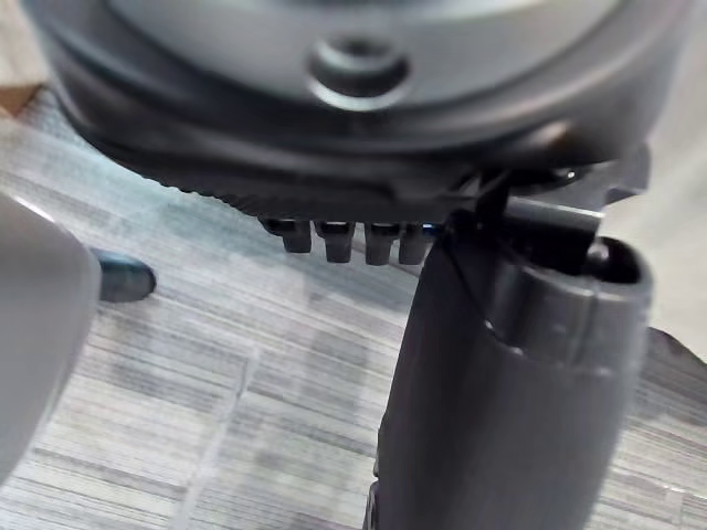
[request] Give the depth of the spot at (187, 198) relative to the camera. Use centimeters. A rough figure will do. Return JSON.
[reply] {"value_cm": 53}
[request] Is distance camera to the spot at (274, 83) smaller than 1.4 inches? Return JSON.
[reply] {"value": false}
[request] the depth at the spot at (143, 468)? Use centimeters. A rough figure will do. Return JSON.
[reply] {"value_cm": 50}
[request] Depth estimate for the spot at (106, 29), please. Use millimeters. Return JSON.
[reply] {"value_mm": 44}
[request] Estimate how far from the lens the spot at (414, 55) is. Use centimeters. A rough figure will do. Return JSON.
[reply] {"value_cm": 5}
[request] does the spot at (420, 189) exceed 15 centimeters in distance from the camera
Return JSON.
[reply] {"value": false}
